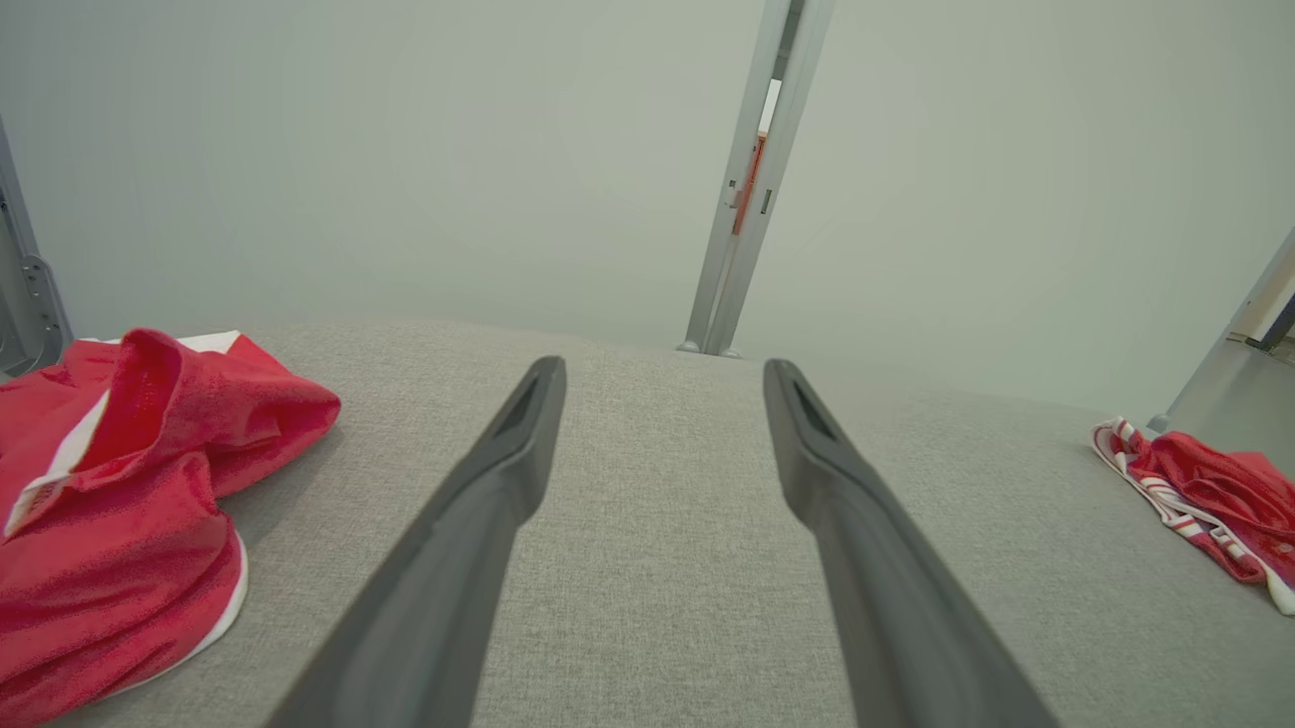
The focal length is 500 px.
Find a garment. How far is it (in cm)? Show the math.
Location: (146, 466)
Opposite edges: (169, 337), (169, 667)
Size in the image = 667 − 337 = 330 px
Actual size ≈ 12.2 cm
Depth = focal length × actual size / size in the image = 500 × 12.2 / 330 = 18.5 cm
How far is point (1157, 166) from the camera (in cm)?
72.9
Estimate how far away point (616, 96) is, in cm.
65.2
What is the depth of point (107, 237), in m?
0.68
